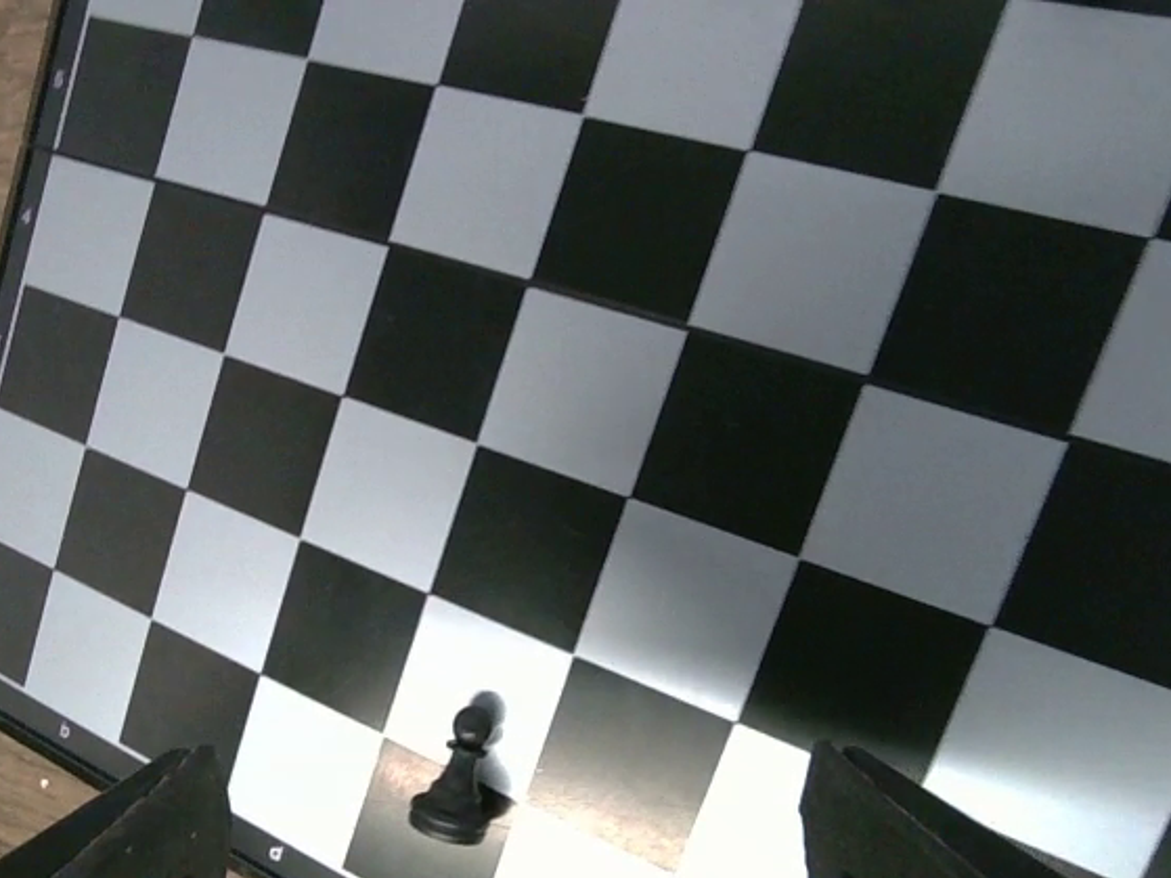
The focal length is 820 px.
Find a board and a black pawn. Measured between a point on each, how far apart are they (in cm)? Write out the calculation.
Board: pixel (660, 378), depth ≈ 14.9 cm
Black pawn: pixel (451, 816), depth ≈ 15.1 cm
Difference across the image ≈ 8.9 cm
Depth difference = 15.1 - 14.9 = 0.2 cm
Straight-line distance = √(difference across the image² + depth difference²) = √(8.9² + 0.2²) = 8.9 cm
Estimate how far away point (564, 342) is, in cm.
15.5
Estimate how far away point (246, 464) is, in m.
0.178
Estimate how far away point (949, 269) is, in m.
0.133
